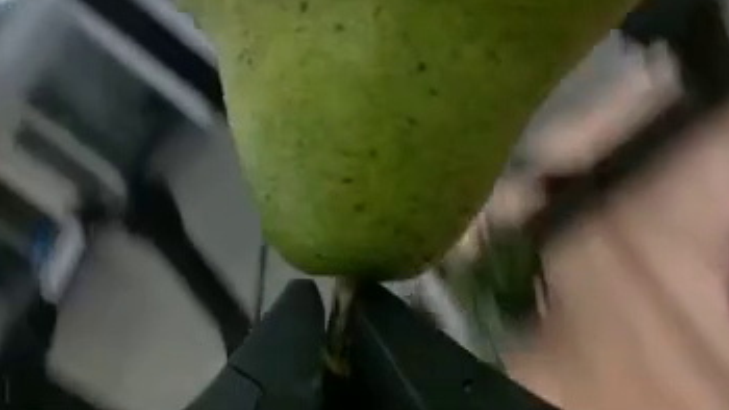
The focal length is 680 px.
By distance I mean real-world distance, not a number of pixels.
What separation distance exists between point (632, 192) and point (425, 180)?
0.728m

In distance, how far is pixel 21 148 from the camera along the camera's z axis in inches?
175.35

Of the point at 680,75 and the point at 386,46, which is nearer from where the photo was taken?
the point at 386,46

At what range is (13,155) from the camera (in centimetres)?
441.0

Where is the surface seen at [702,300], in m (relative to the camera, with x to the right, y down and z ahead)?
(0.285, 0.082, 0.624)

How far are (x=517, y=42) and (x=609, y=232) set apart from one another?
709 mm

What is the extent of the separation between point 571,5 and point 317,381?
0.187 ft

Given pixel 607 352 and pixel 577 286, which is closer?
pixel 607 352

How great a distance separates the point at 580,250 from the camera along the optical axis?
2.537 ft

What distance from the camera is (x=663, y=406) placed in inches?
23.19

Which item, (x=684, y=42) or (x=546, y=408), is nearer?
(x=546, y=408)

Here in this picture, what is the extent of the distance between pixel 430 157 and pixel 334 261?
0.068 ft

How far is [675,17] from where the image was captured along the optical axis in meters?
0.695

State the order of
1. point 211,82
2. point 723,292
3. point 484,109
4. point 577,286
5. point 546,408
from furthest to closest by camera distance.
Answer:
point 577,286, point 211,82, point 723,292, point 484,109, point 546,408

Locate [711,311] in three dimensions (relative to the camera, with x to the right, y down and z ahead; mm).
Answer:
(286, 89, 612)

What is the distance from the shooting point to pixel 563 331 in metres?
0.718

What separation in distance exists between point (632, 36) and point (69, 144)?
4595 millimetres

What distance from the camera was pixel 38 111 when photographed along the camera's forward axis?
4.507 meters

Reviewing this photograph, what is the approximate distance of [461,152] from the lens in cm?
9.5

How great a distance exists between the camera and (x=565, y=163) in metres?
0.846

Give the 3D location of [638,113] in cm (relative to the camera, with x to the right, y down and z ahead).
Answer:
(30.5, -10.5, 81.5)

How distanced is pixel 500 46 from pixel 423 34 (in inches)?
0.42

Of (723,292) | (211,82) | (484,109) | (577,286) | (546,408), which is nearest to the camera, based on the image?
(546,408)
